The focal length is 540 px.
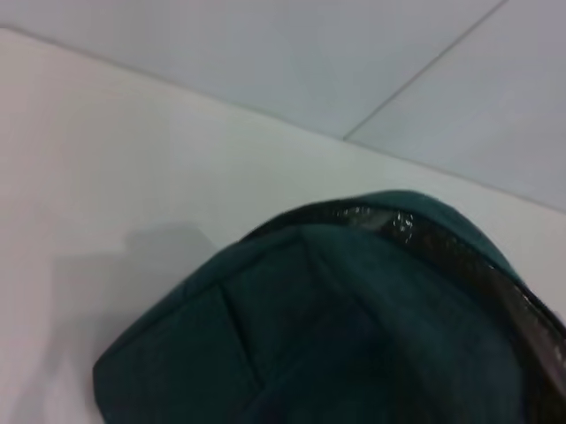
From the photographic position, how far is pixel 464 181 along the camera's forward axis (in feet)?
2.381

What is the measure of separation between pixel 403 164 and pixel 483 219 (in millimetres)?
145

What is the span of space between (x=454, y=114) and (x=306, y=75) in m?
0.191

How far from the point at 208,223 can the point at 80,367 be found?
14.4 centimetres

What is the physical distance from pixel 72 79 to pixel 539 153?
0.570 meters

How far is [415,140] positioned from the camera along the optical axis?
61.3 centimetres

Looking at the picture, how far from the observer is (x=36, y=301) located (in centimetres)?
29.6

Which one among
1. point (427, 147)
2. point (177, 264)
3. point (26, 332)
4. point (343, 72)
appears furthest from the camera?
point (427, 147)

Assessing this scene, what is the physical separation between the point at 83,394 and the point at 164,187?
6.23 inches

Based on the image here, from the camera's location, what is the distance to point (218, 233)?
1.321 feet

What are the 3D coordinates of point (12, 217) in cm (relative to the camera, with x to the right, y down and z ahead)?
(-15.2, 0.2, 31.2)

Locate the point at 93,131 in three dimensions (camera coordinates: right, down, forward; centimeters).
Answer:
(-12.9, -5.9, 38.1)

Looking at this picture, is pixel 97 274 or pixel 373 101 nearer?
pixel 97 274

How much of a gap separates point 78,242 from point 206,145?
6.00 inches

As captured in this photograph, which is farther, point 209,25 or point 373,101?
point 373,101

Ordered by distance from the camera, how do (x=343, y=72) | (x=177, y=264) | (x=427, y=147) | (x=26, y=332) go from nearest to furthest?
(x=26, y=332) → (x=177, y=264) → (x=343, y=72) → (x=427, y=147)

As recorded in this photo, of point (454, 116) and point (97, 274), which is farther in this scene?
point (454, 116)

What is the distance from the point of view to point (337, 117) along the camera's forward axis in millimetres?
549

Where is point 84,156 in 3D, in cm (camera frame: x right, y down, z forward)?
(-13.0, -3.9, 36.4)

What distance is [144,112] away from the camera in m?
0.422

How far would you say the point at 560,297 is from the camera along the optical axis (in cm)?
72.2

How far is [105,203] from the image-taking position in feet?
1.166

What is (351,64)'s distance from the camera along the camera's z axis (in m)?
0.483
